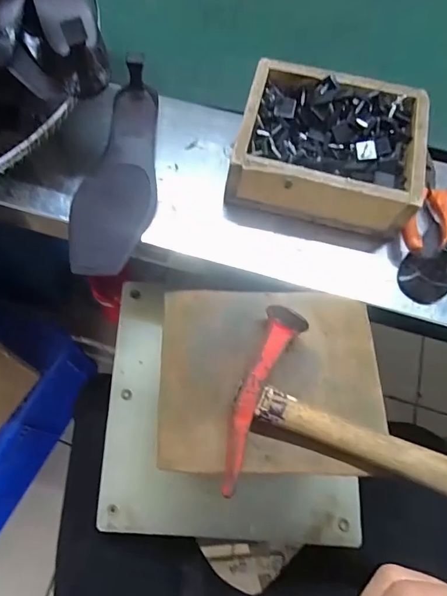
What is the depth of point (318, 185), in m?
0.405
